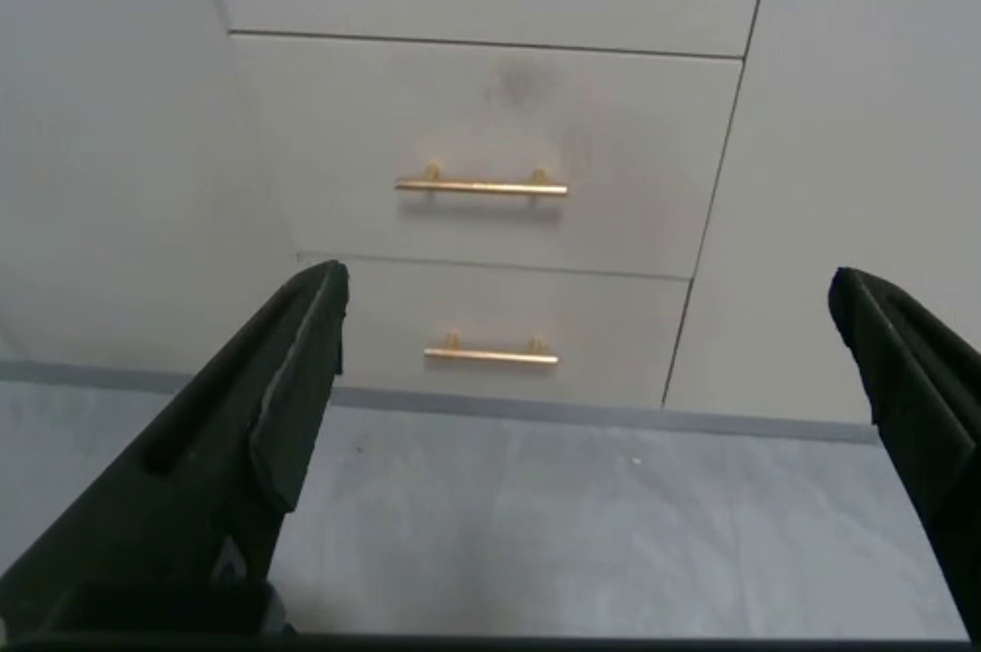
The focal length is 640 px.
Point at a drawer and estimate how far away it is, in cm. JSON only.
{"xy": [378, 108], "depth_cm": 53.6}
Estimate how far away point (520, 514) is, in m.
0.752
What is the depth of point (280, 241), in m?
0.651
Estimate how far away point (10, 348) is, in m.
0.831
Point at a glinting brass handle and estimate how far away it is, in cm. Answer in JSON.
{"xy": [428, 182], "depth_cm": 57.7}
